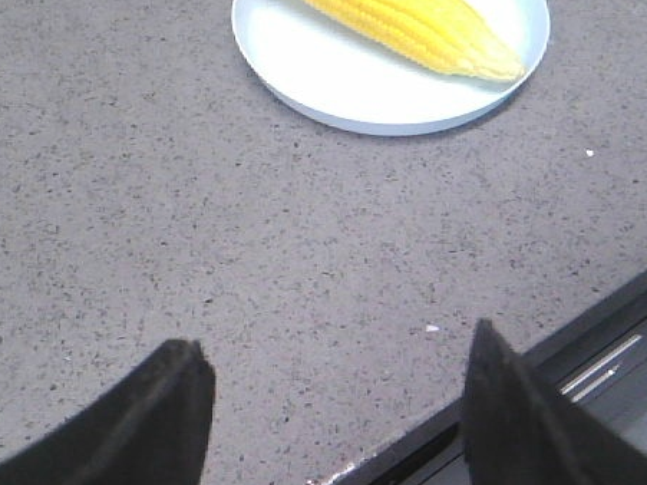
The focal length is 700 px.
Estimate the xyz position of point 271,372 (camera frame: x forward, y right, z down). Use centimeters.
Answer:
(30.2, -2.2, 5.5)

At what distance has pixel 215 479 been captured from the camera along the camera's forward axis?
10.91 inches

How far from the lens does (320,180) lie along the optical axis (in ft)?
1.183

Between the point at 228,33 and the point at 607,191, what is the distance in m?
0.236

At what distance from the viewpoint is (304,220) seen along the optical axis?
34.6 centimetres

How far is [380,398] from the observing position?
0.967 feet

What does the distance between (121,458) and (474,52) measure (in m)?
0.331

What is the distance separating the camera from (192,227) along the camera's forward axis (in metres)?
0.346

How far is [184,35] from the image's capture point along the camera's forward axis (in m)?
0.426

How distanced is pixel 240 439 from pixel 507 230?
0.523 ft

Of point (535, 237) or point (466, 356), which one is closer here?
point (466, 356)

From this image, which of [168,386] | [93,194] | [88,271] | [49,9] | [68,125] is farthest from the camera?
[49,9]

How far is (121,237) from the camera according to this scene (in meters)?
0.343

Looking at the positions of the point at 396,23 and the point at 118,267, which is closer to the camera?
the point at 118,267

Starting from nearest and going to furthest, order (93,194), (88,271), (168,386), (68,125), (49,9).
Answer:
1. (168,386)
2. (88,271)
3. (93,194)
4. (68,125)
5. (49,9)

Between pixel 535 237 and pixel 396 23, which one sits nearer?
pixel 535 237

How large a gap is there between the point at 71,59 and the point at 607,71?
31.2 cm

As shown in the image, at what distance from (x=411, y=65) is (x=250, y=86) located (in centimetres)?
9.3

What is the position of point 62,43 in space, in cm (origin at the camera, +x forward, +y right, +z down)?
(42.4, -15.6, -11.9)

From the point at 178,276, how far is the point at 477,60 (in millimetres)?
192

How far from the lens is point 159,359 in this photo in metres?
0.108

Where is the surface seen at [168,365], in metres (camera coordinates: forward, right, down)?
(0.106, -0.023, 0.018)

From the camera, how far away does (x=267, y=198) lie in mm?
354
